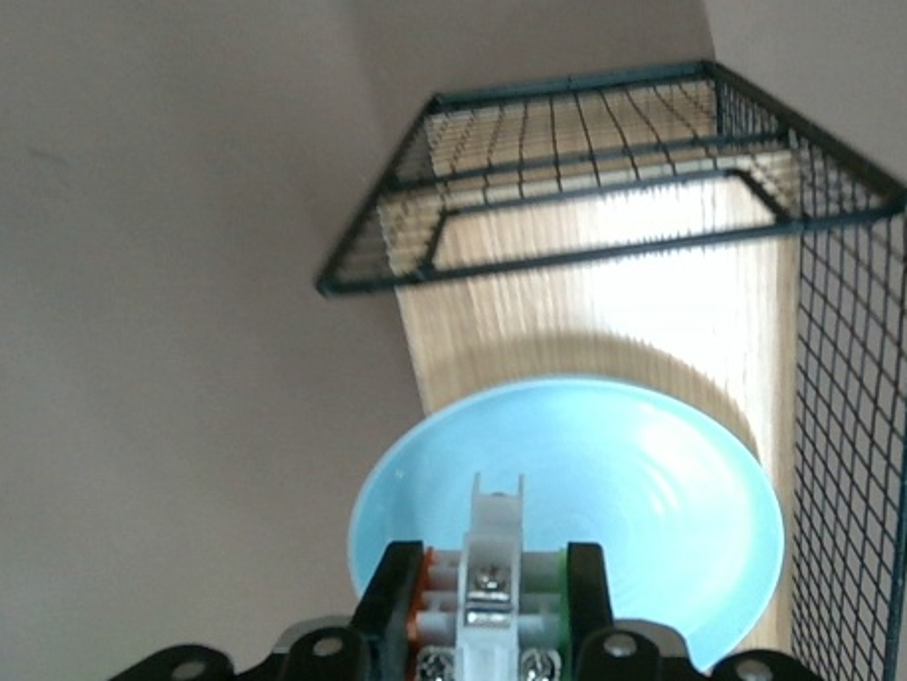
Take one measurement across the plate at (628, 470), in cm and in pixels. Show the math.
True span ≈ 17.1 cm
Edge pixels: (380, 462), (782, 552)
Span in the image = sqrt((782 - 380)^2 + (552 - 462)^2) = 412 px
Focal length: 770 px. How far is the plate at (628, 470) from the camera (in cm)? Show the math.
Distance = focal length * true span / span in the image = 770 * 17.1 / 412 = 32.0 cm
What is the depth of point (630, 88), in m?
0.407
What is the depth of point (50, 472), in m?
0.523
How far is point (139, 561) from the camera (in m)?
0.559
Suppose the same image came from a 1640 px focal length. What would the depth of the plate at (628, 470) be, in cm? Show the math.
Distance = focal length * true span / span in the image = 1640 * 17.1 / 412 = 68.1 cm
